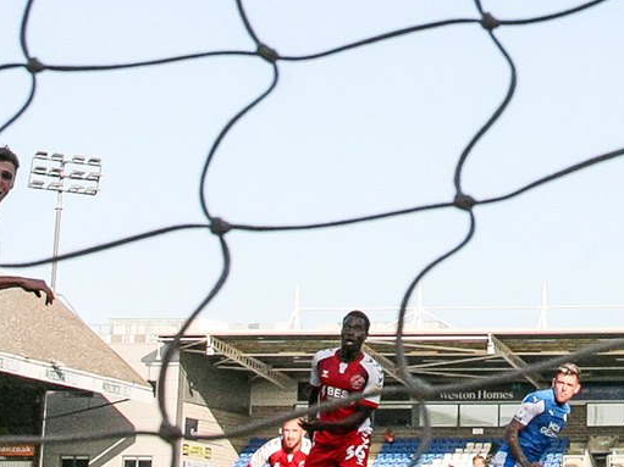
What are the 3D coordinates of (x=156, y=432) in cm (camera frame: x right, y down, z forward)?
(-22, 28, 235)

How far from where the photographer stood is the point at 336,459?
33.1ft

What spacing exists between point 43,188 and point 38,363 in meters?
7.31

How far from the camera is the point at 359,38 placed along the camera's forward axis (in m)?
2.61

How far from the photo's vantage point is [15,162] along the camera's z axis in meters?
5.99

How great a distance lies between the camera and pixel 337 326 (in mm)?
34968

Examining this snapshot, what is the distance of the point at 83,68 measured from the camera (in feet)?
8.73

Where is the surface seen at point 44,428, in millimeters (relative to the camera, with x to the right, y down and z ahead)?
(-4754, 3505, 29295)

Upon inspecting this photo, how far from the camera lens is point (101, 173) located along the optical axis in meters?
36.2

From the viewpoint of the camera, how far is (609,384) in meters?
34.4

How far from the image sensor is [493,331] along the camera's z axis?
30.7 meters

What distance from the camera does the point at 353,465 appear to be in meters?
10.2

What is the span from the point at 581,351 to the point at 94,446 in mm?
35130

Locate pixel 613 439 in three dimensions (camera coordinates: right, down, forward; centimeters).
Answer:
(583, 403, 3402)

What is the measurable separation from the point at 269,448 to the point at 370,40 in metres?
12.8

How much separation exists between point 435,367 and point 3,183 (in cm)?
2573
